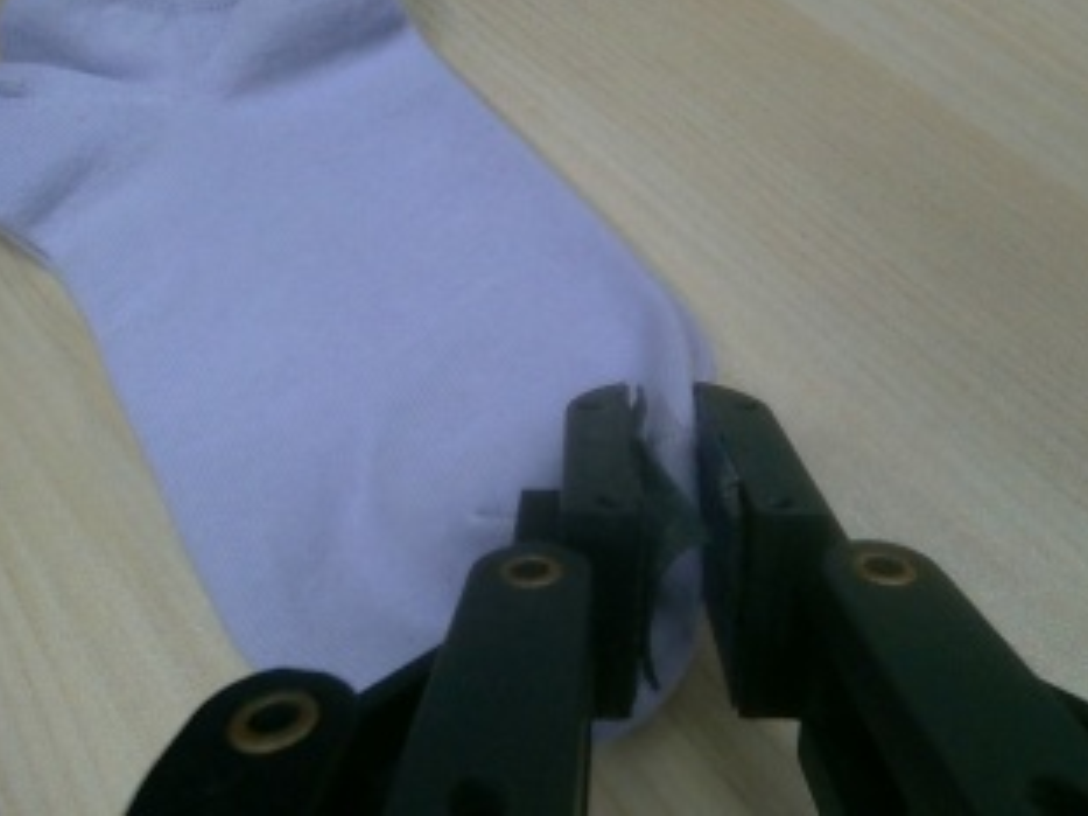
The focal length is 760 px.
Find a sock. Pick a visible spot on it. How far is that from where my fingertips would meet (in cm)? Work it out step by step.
Where the fingertips would meet: pixel (650, 440), depth ~ 11.2 cm
Sock: pixel (358, 295), depth ~ 11.9 cm
Forward = object depth - fingertip depth = 11.9 - 11.2 = 0.7 cm
Right of the fingertips ~ -4.5 cm
Down from the fingertips ~ -2.2 cm
Straight-line distance = sqrt(forward**2 + right**2 + down**2) = sqrt(0.7**2 + (-4.5)**2 + (-2.2)**2) = 5.1 cm
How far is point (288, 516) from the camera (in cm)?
10.1
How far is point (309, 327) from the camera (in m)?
0.117
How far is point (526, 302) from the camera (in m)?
0.111
